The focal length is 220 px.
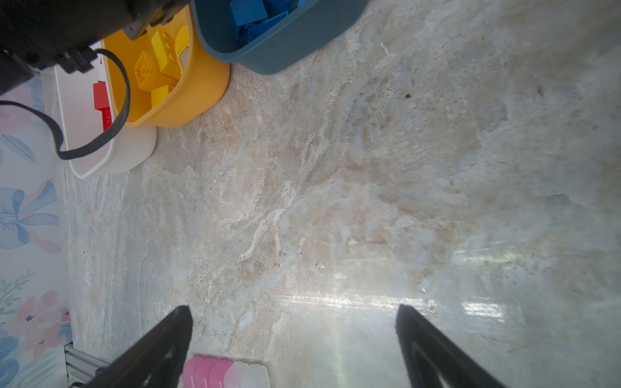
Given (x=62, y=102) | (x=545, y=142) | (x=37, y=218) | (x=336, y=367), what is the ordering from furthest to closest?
(x=37, y=218) → (x=62, y=102) → (x=336, y=367) → (x=545, y=142)

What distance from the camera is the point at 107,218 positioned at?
1.446 feet

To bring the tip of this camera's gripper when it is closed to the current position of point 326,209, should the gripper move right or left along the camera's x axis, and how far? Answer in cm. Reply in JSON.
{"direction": "right", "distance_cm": 3.3}

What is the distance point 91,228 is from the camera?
48.0 cm

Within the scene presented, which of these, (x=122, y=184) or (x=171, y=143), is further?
(x=122, y=184)

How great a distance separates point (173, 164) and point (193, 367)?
27.3 cm

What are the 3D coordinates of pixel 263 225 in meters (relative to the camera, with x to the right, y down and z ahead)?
(-0.037, 0.034, 0.256)

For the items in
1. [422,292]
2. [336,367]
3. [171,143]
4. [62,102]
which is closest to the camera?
[422,292]

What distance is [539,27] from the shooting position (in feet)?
0.469

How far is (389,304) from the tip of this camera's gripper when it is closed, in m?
0.138

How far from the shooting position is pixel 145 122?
25.7cm

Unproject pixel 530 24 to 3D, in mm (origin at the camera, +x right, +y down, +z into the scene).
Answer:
(157, -105, 145)

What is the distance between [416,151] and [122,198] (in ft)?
1.589

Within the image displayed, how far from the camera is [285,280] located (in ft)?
0.805

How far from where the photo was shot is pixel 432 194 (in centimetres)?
17.5

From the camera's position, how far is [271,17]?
22.5 centimetres

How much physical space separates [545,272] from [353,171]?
145mm

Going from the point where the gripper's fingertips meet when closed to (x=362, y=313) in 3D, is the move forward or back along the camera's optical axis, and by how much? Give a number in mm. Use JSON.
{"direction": "forward", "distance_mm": 111}

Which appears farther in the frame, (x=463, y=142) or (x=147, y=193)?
(x=147, y=193)

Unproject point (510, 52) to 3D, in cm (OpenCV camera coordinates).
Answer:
(14.9, -9.1, 15.0)

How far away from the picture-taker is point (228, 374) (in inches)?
10.70

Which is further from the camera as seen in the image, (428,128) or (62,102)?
(62,102)

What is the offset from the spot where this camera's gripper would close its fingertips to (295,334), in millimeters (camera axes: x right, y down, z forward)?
(3, 96, 147)

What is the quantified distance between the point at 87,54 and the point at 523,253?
0.965ft

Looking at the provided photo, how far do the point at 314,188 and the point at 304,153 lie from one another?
3.7cm

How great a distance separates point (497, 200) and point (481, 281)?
57 mm

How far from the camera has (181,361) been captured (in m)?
0.086
